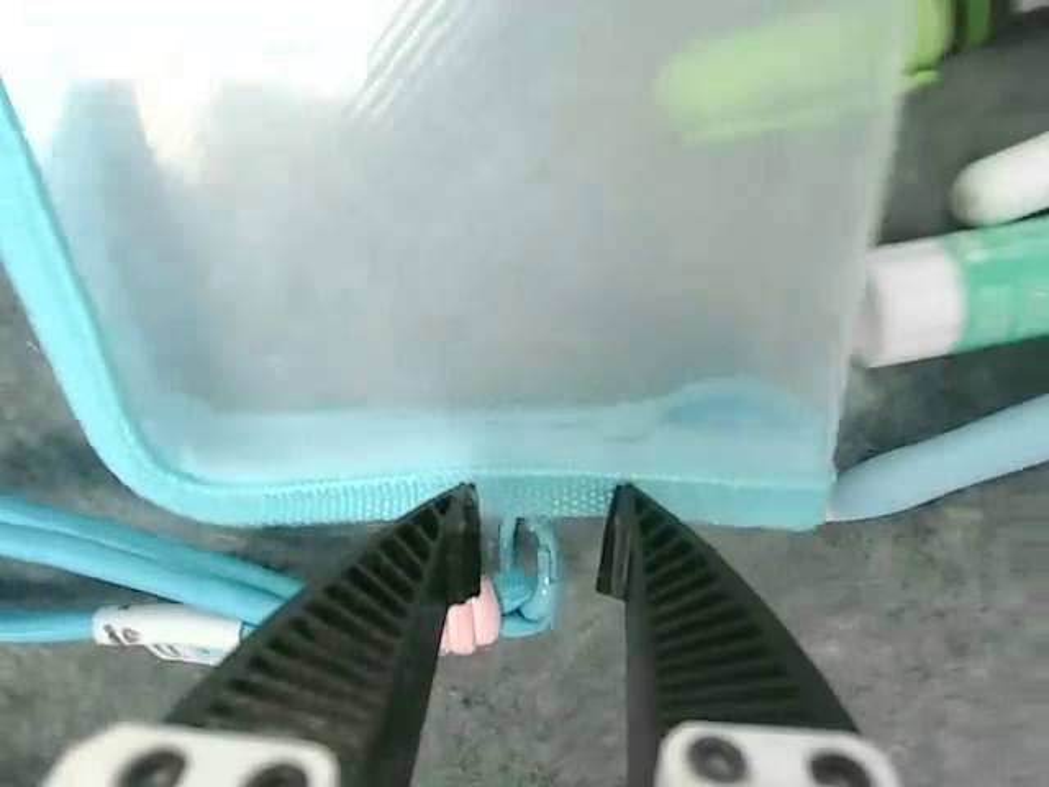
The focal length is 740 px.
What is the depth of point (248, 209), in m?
0.130
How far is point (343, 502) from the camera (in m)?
0.140
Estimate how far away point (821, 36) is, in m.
0.116
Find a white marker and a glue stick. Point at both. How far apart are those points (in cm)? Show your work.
White marker: pixel (1000, 189), depth ≈ 12.1 cm
Glue stick: pixel (962, 291), depth ≈ 11.9 cm
Gap in the image plane ≈ 1.9 cm
Depth gap = 12.1 - 11.9 = 0.2 cm
Straight-line distance = √(gap in the image plane² + depth gap²) = √(1.9² + 0.2²) = 1.9 cm
